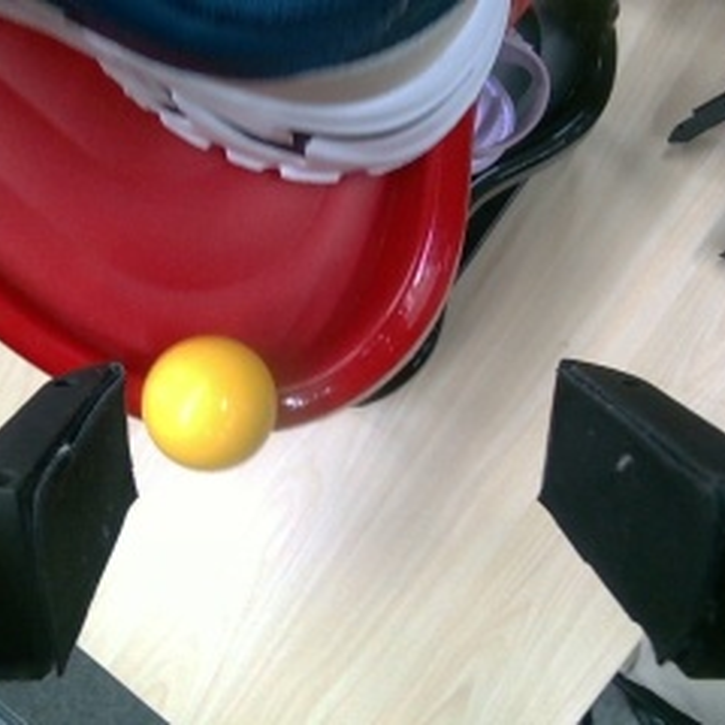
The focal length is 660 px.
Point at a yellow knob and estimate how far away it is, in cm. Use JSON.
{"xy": [209, 403], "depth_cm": 14.1}
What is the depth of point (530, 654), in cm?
45.7
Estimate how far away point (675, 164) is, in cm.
44.2
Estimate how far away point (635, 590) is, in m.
0.08
